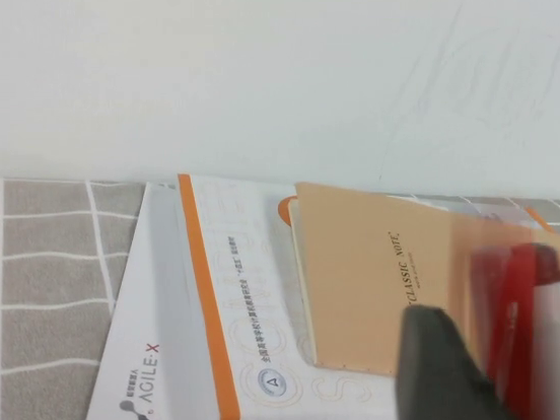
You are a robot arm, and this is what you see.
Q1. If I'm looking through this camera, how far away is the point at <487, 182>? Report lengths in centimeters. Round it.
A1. 52 cm

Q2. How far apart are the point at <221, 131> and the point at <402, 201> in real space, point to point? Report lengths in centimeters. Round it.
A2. 13 cm

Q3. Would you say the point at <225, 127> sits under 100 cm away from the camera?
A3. yes

